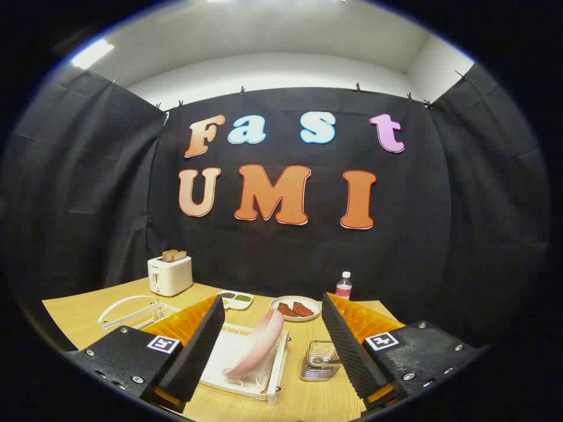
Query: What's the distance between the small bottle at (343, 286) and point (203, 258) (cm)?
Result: About 69 centimetres.
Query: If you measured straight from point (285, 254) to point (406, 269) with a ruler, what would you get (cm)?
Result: About 58 centimetres.
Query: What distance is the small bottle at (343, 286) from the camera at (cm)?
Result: About 60 centimetres.
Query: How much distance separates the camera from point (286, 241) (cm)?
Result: About 84 centimetres.
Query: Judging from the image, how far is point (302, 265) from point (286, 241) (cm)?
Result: About 14 centimetres.
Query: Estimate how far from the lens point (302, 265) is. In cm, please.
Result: About 82 centimetres.
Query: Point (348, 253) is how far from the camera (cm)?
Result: About 79 centimetres.
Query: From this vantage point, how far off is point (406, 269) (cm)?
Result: About 72 centimetres.
